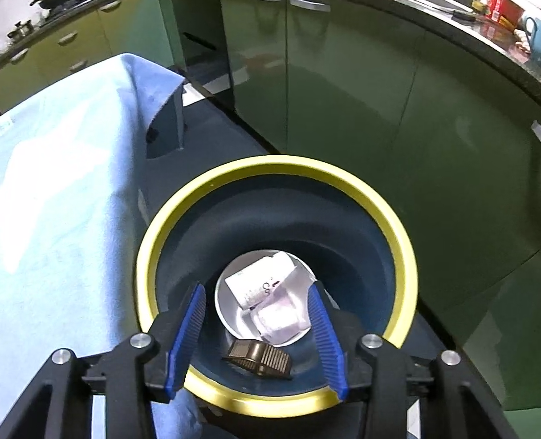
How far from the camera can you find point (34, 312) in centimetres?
14.1

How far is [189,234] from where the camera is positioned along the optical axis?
28.1 centimetres

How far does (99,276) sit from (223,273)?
0.21m

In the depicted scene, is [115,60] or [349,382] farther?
[115,60]

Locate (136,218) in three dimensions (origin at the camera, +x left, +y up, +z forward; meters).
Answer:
(0.126, 0.001, 0.238)

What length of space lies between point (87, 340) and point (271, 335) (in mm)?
245

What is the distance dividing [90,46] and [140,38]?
1.152 feet

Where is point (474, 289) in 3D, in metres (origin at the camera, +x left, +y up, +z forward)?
(-0.530, -0.176, 0.546)

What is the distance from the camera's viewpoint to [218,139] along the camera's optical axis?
1302 mm

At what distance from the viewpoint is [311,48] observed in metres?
0.63

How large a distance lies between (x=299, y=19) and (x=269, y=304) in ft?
2.27

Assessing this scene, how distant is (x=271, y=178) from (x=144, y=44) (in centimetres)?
185.2

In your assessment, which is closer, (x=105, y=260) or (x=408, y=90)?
(x=105, y=260)

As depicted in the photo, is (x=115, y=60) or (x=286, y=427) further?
(x=286, y=427)

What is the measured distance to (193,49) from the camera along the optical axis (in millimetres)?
1293

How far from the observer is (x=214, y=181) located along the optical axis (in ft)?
0.89

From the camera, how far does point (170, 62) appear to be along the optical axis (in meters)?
1.68

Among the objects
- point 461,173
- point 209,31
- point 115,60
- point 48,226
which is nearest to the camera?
point 48,226

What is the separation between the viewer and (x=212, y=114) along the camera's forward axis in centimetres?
143.0

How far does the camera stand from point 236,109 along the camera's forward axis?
1272mm

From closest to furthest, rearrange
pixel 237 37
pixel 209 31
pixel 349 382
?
pixel 349 382 < pixel 237 37 < pixel 209 31

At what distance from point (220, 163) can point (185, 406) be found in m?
1.13

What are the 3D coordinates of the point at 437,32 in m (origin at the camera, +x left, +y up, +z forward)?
(-0.301, 0.328, 0.330)
